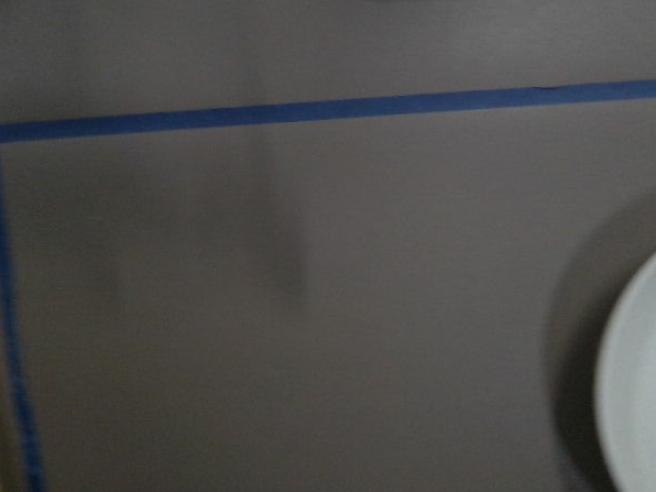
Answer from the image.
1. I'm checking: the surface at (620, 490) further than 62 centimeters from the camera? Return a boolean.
False
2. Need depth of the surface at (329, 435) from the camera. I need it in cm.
I'd estimate 28.0 centimeters.
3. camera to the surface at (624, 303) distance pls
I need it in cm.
Maybe 26.0 centimeters.
